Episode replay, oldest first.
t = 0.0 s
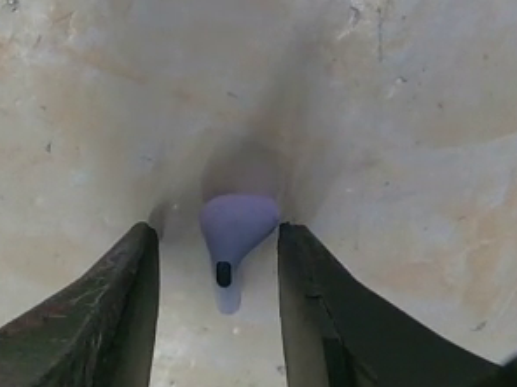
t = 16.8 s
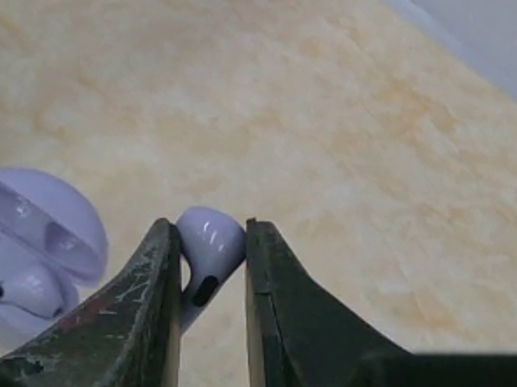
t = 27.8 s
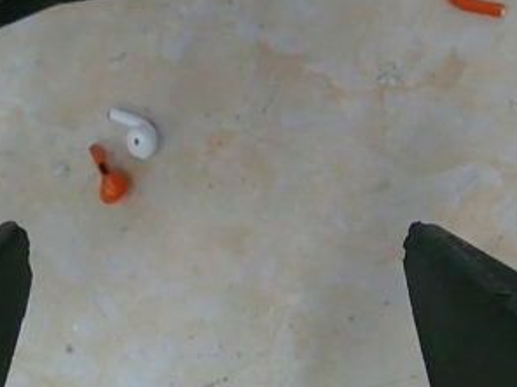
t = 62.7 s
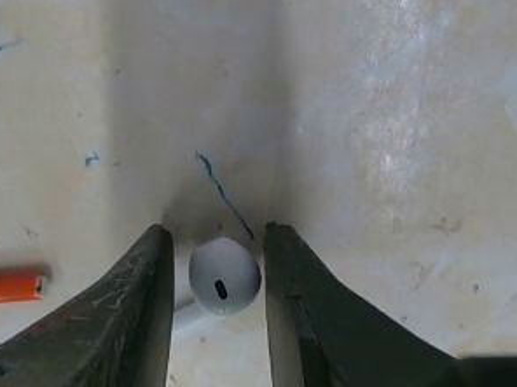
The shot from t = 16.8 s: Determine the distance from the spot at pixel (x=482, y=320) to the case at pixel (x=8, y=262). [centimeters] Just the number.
40.0
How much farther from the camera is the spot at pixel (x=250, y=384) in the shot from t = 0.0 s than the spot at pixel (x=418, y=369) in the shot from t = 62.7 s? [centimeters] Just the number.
10.5
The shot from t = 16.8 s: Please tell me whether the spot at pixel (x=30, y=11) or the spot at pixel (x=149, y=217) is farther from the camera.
spot at pixel (x=30, y=11)
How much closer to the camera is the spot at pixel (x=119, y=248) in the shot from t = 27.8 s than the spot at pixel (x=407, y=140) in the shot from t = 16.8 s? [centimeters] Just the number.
25.4
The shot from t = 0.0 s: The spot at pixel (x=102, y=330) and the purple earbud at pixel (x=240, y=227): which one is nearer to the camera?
spot at pixel (x=102, y=330)
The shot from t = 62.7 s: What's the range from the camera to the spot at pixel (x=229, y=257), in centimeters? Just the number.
14.4
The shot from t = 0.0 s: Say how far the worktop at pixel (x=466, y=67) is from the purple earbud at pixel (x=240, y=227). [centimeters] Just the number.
5.8
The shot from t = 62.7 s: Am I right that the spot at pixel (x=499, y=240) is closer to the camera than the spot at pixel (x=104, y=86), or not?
Nope.
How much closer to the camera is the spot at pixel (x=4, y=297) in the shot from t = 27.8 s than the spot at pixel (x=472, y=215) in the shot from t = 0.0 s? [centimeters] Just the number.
2.4
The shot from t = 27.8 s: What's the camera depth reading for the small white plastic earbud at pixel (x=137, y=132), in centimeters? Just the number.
33.2
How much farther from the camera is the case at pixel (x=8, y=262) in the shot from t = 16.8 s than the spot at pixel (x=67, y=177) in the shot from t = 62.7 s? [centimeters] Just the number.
5.0
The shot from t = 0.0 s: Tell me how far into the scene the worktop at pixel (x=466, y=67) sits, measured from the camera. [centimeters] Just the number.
13.6
